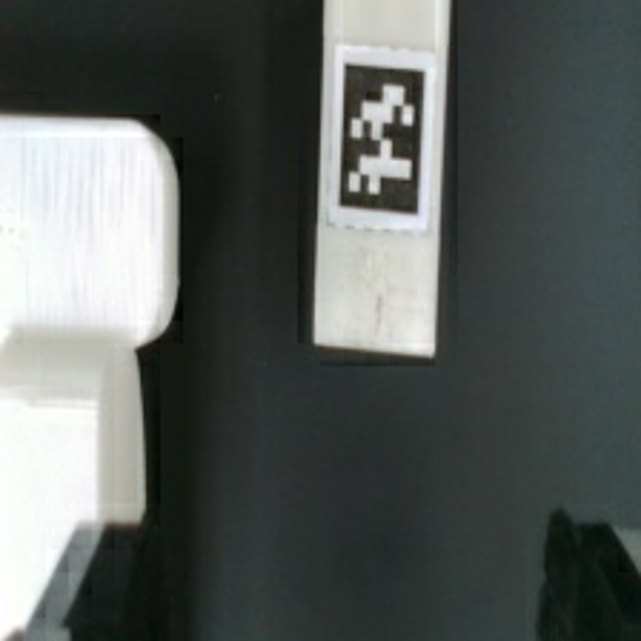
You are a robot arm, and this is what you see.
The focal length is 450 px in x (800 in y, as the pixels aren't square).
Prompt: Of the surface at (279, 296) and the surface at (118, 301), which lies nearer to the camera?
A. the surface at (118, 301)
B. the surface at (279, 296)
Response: A

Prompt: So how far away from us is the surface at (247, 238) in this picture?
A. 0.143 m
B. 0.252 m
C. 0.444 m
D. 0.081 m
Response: A

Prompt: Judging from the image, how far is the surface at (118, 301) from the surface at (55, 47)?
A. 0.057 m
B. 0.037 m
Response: A

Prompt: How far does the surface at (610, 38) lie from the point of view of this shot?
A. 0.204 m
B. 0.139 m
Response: B

